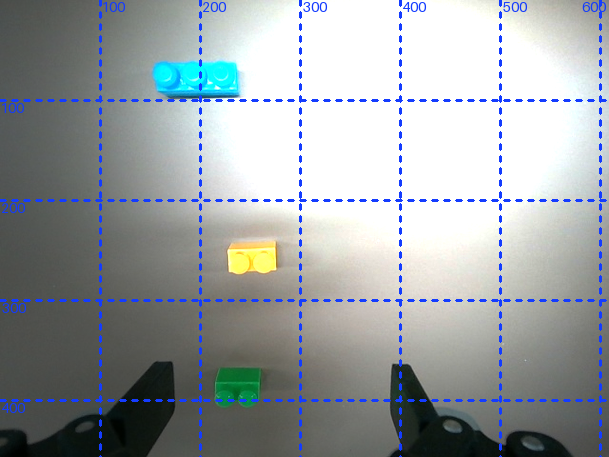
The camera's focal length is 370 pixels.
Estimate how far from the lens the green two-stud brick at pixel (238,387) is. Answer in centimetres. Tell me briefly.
Roughly 52 cm.

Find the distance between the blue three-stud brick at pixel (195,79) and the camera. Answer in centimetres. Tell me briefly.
I'd say 42 cm.

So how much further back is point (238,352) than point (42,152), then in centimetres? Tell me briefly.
Around 9 cm, I think.

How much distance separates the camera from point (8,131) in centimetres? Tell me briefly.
46 cm from the camera.

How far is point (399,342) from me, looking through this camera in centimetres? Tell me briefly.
Point (399,342) sits about 58 cm away.

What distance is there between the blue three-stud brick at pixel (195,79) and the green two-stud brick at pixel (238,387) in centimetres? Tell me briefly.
About 41 cm apart.

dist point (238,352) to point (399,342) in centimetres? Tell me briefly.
Estimated: 25 cm.

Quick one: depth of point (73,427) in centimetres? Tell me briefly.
Approximately 11 cm.

